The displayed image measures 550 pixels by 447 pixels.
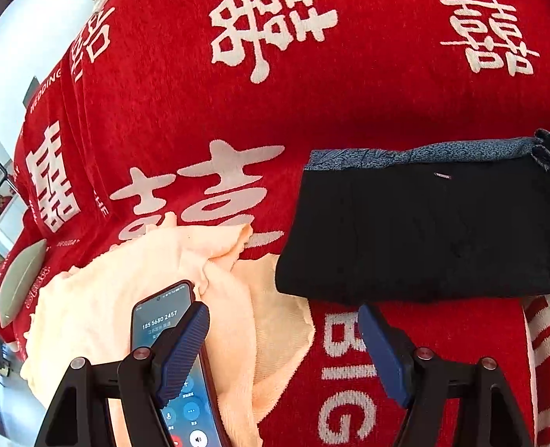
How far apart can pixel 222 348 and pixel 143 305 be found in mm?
101

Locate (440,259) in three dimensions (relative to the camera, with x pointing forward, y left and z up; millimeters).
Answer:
(130, -107, -22)

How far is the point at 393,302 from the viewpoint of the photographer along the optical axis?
0.139m

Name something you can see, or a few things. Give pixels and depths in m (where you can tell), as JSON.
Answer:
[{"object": "pants", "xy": [438, 231], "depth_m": 0.146}, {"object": "pale cushion", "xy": [22, 282]}, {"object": "phone", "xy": [201, 398], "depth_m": 0.118}, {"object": "peach towel", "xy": [124, 286], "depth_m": 0.243}]

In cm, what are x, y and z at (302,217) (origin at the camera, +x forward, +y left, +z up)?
(19.5, -2.2, 0.5)

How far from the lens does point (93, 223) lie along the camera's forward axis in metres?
0.552

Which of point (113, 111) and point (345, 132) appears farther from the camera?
point (113, 111)

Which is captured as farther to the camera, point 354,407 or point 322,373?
point 322,373

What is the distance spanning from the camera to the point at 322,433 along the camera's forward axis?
0.306 feet

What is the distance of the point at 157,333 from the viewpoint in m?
0.167

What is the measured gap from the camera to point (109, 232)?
448mm

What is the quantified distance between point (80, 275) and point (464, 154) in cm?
57.7

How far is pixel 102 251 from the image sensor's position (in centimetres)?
39.1

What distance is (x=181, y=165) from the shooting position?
1.280ft

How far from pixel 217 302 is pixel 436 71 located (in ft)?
1.213

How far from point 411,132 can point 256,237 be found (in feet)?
0.825

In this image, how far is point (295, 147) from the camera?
0.340 meters

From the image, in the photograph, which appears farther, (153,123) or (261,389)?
(153,123)
